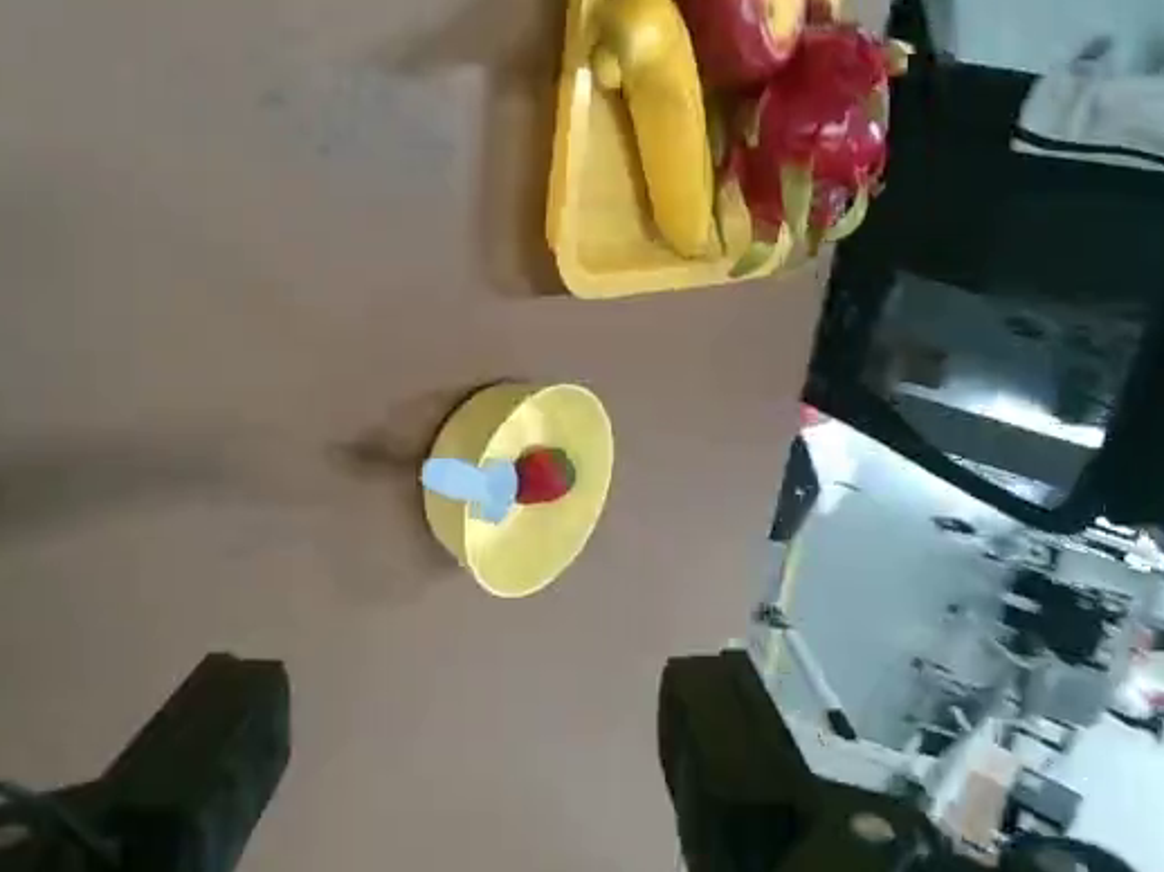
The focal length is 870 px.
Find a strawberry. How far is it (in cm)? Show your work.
Location: (542, 475)
Endpoints: (517, 476), (574, 476)
Apparent size = 574 − 517 = 57 px
True size ≈ 3.2 cm
Distance from the camera = focal length × true size / apparent size = 870 × 3.2 / 57 = 48.8 cm
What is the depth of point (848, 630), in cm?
398.4
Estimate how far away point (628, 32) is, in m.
0.386
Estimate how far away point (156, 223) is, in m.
0.319
